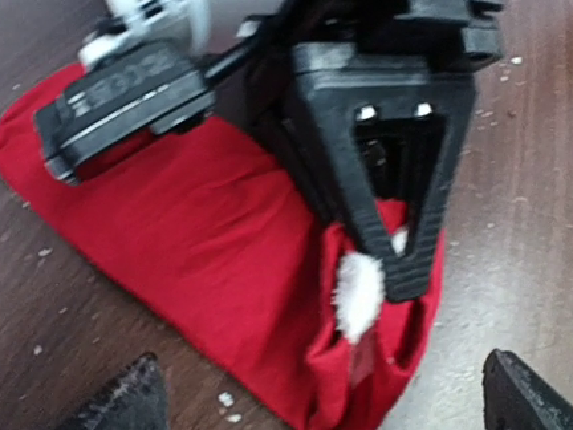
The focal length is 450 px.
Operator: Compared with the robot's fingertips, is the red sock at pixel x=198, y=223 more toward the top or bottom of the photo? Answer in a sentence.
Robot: The red sock at pixel x=198, y=223 is closer to the top edge than the robot's fingertips.
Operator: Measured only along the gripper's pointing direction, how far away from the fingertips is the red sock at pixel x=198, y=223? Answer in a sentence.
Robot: Along the gripper's pointing direction, the red sock at pixel x=198, y=223 lies ahead of the fingertips by 7.1 centimeters.
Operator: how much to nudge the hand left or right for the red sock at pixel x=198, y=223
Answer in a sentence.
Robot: The lateral offset of the red sock at pixel x=198, y=223 from the gripper fingertips is 4.8 centimeters to the left.
